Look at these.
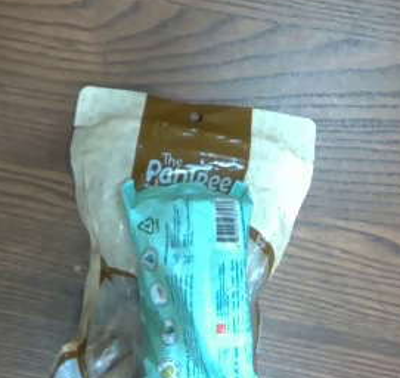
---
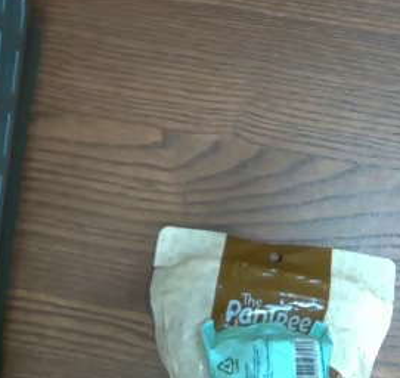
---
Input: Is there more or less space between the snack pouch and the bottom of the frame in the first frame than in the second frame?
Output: more
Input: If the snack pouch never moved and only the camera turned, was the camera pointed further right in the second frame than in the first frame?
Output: no
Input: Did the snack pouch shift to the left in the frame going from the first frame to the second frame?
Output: no
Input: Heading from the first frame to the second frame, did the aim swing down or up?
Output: up
